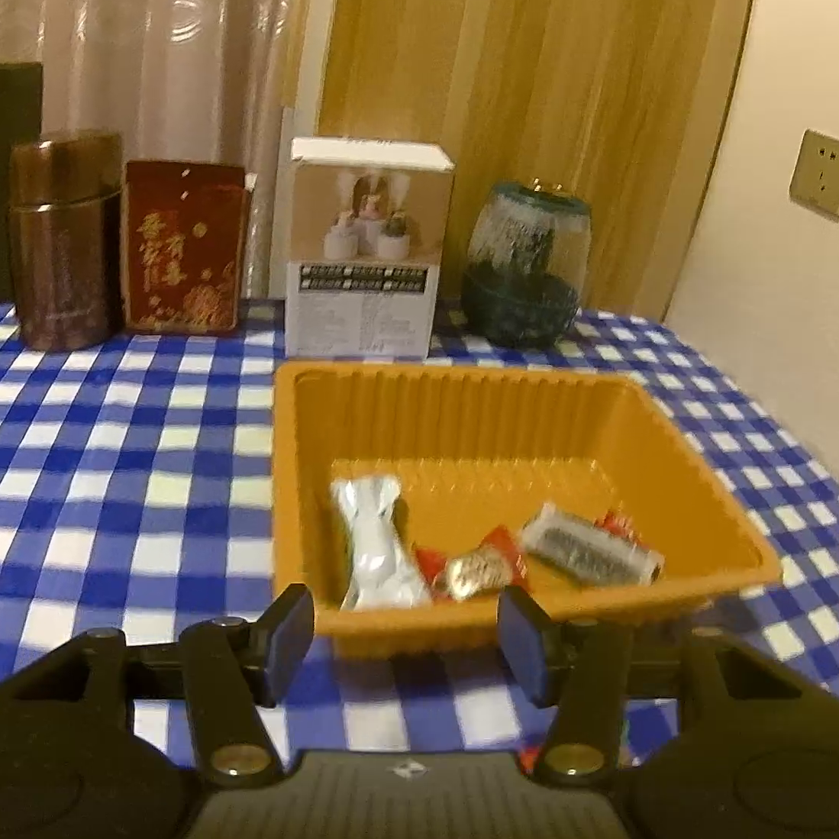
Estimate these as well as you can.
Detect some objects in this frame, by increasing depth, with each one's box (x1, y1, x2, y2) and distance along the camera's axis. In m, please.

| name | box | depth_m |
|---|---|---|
| white snack package | [331, 476, 431, 610] | 0.288 |
| red candy wrapper | [414, 526, 528, 602] | 0.301 |
| silver snack package | [521, 502, 663, 587] | 0.324 |
| red candy wrapper | [594, 509, 638, 543] | 0.351 |
| brown metal canister | [9, 131, 123, 351] | 0.380 |
| orange plastic bin | [273, 363, 780, 656] | 0.414 |
| white brown cardboard box | [286, 137, 453, 357] | 0.437 |
| glass jar | [462, 181, 592, 348] | 0.523 |

